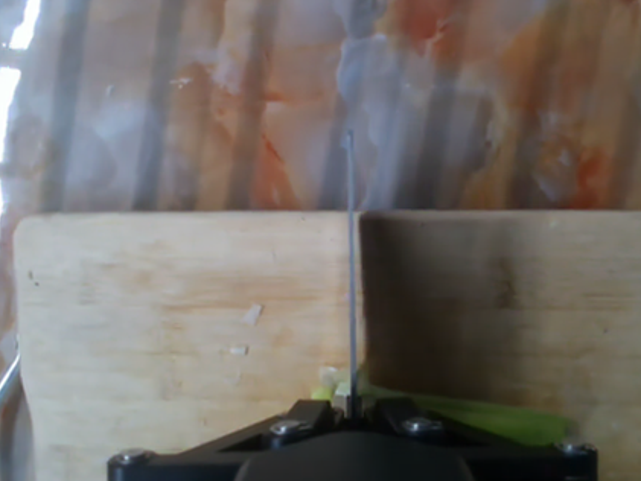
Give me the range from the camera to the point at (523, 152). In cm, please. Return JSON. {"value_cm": 29}
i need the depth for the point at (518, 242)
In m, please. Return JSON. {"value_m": 0.27}
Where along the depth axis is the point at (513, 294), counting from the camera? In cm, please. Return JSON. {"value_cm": 28}
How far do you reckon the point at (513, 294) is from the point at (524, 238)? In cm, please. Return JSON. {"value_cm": 2}
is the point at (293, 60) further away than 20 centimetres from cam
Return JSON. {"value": true}
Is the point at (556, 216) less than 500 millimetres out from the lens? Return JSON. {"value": true}
